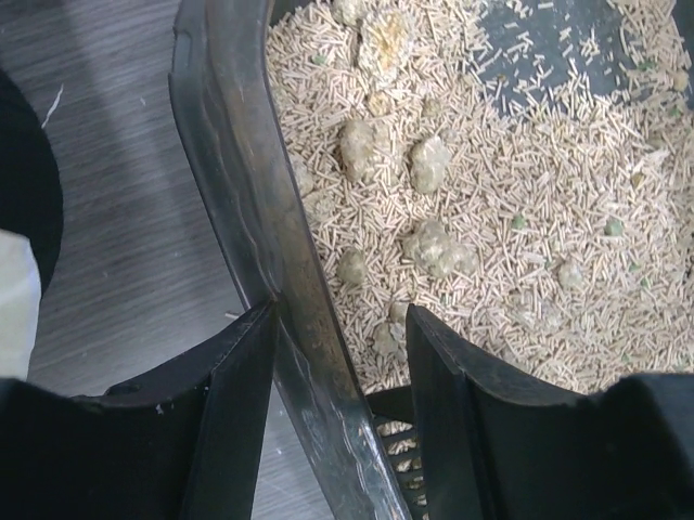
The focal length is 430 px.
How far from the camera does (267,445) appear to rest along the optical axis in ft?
0.731

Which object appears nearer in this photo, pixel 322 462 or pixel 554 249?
pixel 322 462

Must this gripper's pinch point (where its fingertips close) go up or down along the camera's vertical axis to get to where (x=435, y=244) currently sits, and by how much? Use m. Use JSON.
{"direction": "up", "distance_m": 0.025}

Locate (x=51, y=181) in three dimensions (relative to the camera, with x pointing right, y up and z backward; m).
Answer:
(-0.136, 0.037, -0.194)

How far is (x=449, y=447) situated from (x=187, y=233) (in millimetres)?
162

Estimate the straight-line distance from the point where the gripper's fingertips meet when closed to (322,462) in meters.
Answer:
0.055

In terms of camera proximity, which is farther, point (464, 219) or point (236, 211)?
point (464, 219)

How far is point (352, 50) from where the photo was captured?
19.5 centimetres

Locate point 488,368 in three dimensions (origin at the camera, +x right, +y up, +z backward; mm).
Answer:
(29, -22, -88)

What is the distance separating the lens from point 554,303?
0.213 m

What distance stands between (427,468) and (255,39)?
129 mm

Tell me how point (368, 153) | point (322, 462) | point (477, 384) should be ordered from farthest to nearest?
1. point (368, 153)
2. point (322, 462)
3. point (477, 384)

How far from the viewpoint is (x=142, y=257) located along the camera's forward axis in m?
0.205

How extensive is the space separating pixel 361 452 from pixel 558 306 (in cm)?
13.1

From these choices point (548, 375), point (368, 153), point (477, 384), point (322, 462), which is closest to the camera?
point (477, 384)

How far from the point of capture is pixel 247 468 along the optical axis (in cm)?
10.4

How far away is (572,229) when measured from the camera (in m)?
0.210

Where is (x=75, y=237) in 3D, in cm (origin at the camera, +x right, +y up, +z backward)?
(-12.9, 1.2, -20.0)

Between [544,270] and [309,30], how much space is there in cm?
15.8

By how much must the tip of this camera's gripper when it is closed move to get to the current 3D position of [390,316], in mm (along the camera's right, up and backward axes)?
(23, -9, -50)

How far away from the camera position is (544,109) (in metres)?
0.208

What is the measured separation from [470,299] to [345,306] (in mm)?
61

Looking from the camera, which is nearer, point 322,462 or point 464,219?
point 322,462

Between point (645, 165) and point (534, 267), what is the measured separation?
0.264ft

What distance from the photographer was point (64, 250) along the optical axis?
0.201m

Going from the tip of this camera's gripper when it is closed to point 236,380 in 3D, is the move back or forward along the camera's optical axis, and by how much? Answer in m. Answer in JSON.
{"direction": "back", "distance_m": 0.057}

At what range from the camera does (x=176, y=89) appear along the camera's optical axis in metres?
0.129
